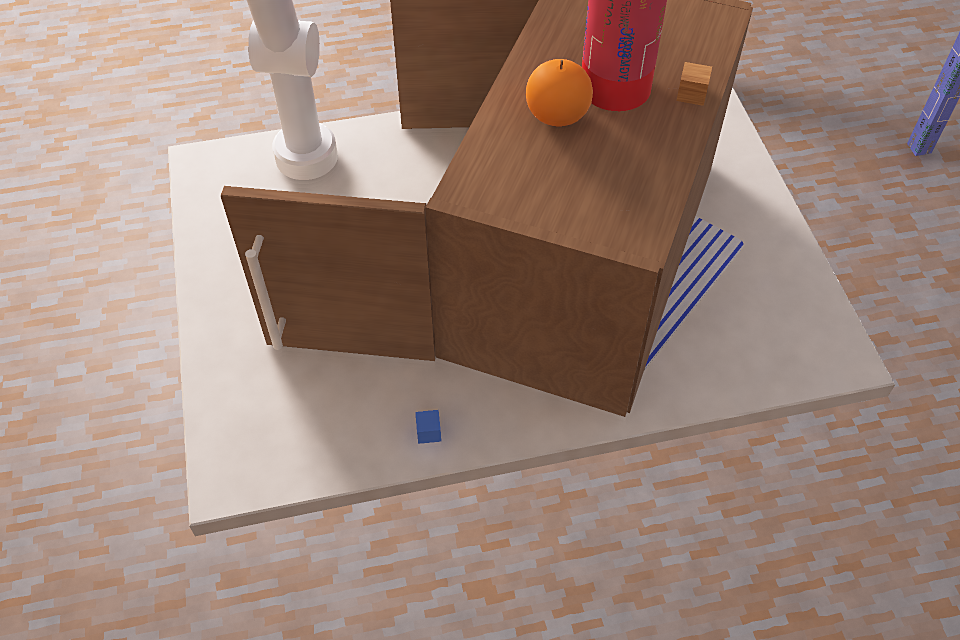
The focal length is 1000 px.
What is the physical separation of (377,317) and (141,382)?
1.199m

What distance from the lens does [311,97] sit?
50.31 inches

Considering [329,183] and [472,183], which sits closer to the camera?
[472,183]

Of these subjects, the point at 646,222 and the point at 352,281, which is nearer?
the point at 646,222

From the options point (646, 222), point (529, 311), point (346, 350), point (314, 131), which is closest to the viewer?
point (646, 222)

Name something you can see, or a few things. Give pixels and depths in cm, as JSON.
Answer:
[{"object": "block", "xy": [428, 426], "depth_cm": 110.5}]

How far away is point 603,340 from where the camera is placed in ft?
3.413

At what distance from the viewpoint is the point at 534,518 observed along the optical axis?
1.961m

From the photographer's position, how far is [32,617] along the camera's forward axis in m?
1.850

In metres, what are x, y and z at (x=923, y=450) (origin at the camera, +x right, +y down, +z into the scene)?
(0.904, 0.266, 2.046)

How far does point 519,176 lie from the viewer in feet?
3.278

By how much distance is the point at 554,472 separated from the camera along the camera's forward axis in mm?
2019

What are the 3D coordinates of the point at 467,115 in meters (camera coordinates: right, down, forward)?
(-0.017, -0.284, 1.394)

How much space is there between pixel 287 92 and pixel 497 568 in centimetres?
103.3

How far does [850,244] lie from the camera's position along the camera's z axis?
236.5 cm

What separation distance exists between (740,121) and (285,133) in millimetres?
634

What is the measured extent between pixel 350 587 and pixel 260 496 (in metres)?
0.855

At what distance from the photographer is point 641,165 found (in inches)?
39.66
